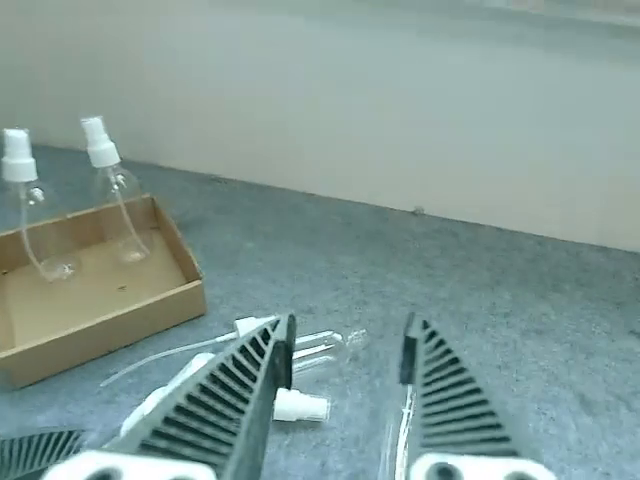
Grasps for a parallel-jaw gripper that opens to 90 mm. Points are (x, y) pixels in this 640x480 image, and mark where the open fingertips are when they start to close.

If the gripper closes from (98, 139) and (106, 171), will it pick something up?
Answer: Yes

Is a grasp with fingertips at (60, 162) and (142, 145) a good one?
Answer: Yes

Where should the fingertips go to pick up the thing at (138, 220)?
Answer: [[75, 172], [131, 140]]

